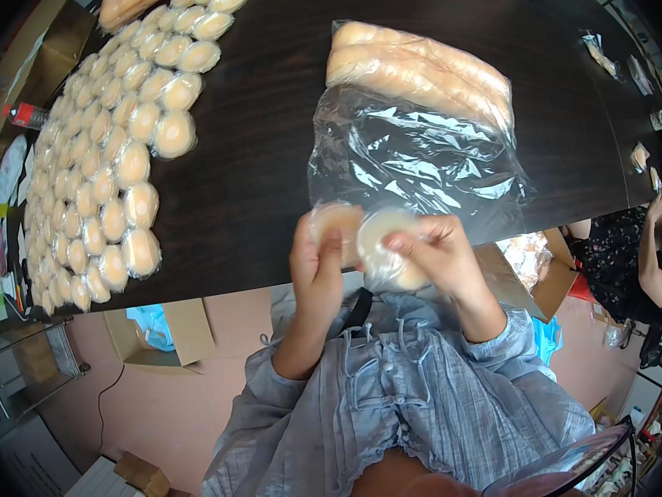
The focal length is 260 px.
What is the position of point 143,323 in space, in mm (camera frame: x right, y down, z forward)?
(-1014, 397, 1052)

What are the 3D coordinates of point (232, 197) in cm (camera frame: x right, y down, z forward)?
(-13.1, -6.8, 31.6)

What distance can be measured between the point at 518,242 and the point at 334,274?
0.83 metres

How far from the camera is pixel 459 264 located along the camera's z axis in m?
0.21

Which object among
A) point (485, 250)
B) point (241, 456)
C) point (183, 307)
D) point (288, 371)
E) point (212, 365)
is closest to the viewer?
point (241, 456)

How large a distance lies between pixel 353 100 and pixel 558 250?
996 millimetres

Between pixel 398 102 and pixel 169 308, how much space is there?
1067 mm

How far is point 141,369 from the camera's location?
1.19 meters

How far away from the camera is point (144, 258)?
0.961 ft

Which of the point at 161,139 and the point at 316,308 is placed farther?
the point at 161,139

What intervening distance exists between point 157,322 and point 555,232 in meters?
1.85

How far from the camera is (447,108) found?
0.949 feet

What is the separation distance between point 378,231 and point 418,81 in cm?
22.8

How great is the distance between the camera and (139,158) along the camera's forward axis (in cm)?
28.3

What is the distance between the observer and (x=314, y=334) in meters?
0.26

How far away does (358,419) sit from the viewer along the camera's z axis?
0.21 metres

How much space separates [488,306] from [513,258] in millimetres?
714

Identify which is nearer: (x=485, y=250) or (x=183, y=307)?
(x=485, y=250)

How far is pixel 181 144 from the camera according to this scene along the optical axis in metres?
0.29

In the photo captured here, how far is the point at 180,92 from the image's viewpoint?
272mm

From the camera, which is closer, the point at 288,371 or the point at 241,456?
the point at 241,456

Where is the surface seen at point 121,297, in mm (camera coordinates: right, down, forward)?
(-364, 83, 324)

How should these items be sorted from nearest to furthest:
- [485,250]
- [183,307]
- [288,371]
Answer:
1. [288,371]
2. [485,250]
3. [183,307]
